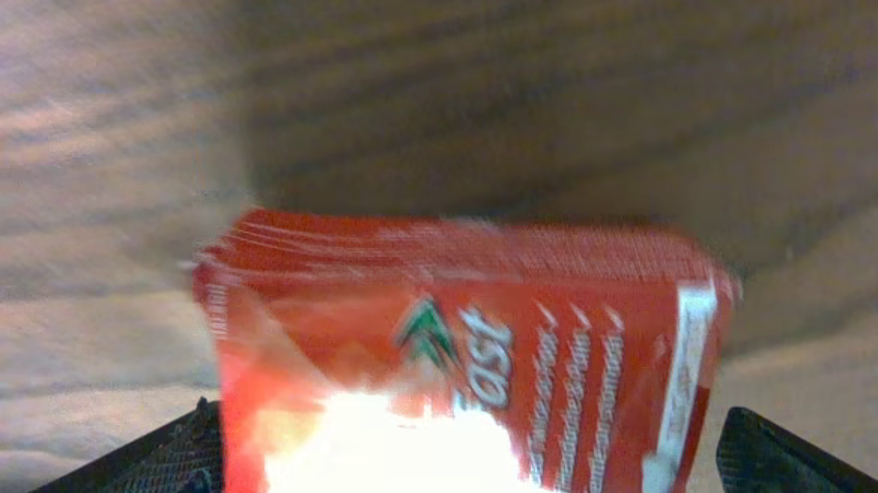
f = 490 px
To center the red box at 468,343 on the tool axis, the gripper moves 1 millimetre to the left and 29 millimetres up.
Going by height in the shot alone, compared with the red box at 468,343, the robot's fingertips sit lower.
